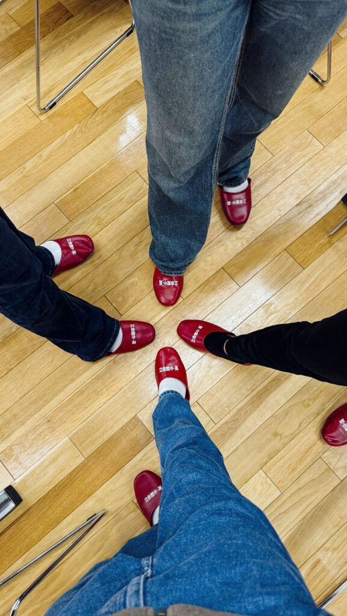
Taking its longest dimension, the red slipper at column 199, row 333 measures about 0.25 meters.
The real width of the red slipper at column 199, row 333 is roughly 0.09 meters.
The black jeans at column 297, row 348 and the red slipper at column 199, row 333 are 0.45 meters apart.
